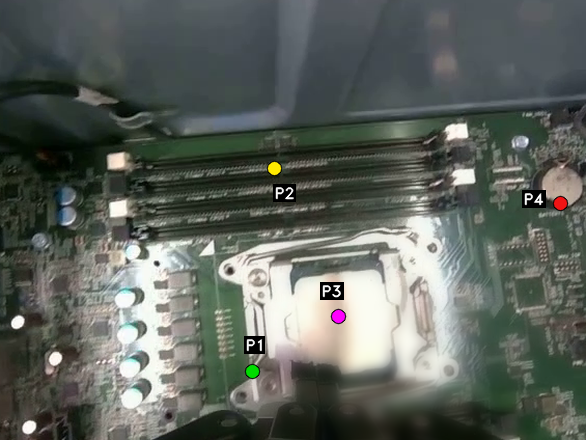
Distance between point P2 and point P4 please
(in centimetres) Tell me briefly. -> Somewhere around 13.7 centimeters.
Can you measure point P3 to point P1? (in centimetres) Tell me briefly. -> Just about 4.4 centimeters.
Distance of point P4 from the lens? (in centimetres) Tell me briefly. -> About 19.5 centimeters from the camera.
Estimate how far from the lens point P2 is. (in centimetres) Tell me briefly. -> Its depth is about 19.2 centimeters.
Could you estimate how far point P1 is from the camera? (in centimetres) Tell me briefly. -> Maybe 17.8 centimeters.
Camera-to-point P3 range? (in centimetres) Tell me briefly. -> Roughly 18.0 centimeters.
